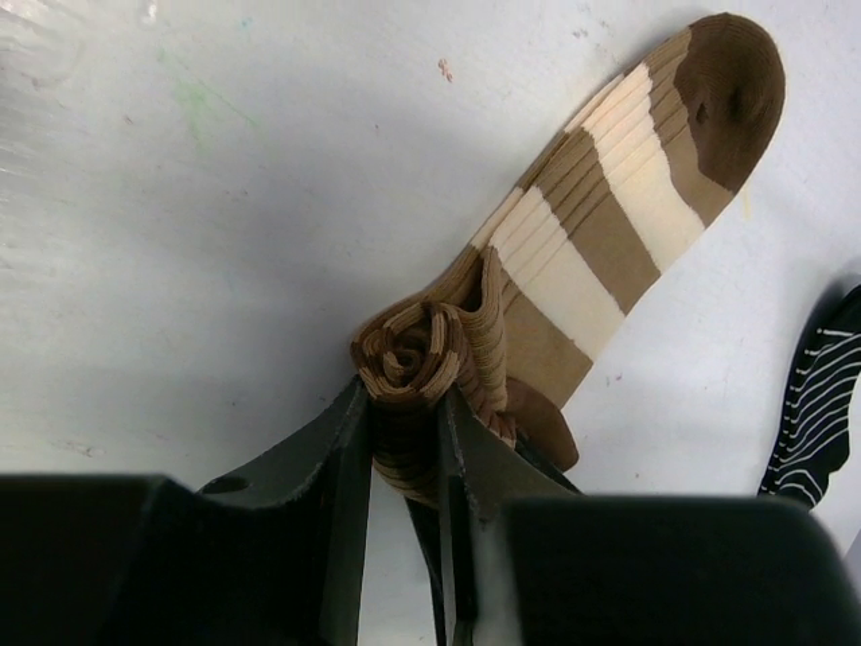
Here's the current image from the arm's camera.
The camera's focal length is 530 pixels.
Which way would a fan aimed from the tight roll at (410, 353) at the long brown-and-cream striped sock at (592, 229) push the air, left or right as seen by the camera? right
On the horizontal interval spanning the centers of the tight roll at (410, 353) and the long brown-and-cream striped sock at (592, 229), which end, right or left, is the tight roll at (410, 353) at? left
